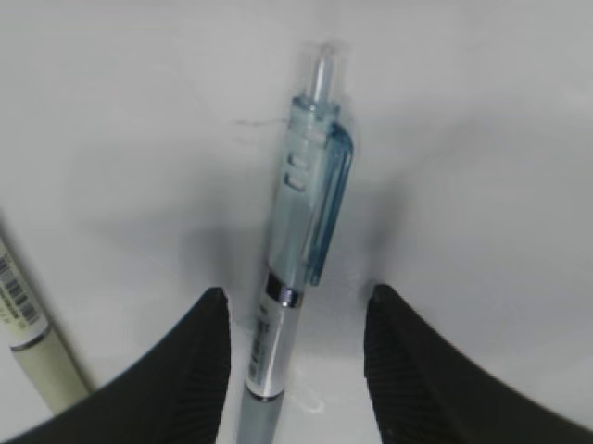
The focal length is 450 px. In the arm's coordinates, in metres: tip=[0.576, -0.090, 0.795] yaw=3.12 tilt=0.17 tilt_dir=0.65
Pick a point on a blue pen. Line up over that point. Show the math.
Blue pen: pixel (297, 251)
Spot straight below the gripper: (294, 299)
Gap right in the image ~ 0.002 m
Gap up in the image ~ 0.017 m
Image right, in the arm's axes = (cos(yaw), sin(yaw)) = (cos(3.12), sin(3.12)) = (-1.000, 0.022)
Image up, in the arm's axes = (-sin(yaw), cos(yaw)) = (-0.022, -1.000)
Move = gap right * image right + gap up * image up = 0.002 * (-1.000, 0.022) + 0.017 * (-0.022, -1.000) = (-0.002, -0.017) m
Target = tip + move = (0.576, -0.090) + (-0.002, -0.017) = (0.574, -0.107) m
Distance to move = sqrt((-0.002)**2 + (-0.017)**2) = 0.017 m
Lined up already (within 0.02 m)? 0.017 < 0.02, so yes
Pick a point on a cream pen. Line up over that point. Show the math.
Cream pen: pixel (28, 342)
Spot straight below the gripper: (294, 299)
Gap right in the image ~ -0.075 m
Gap up in the image ~ -0.017 m
Image right, in the arm's axes = (cos(yaw), sin(yaw)) = (cos(3.12), sin(3.12)) = (-1.000, 0.022)
Image up, in the arm's axes = (-sin(yaw), cos(yaw)) = (-0.022, -1.000)
Move = gap right * image right + gap up * image up = -0.075 * (-1.000, 0.022) + (-0.017) * (-0.022, -1.000) = (0.075, 0.015) m
Target = tip + move = (0.576, -0.090) + (0.075, 0.015) = (0.651, -0.075) m
Distance to move = sqrt(0.075**2 + 0.015**2) = 0.076 m
Lined up already (within 0.02 m)? 0.076 >= 0.02, so no
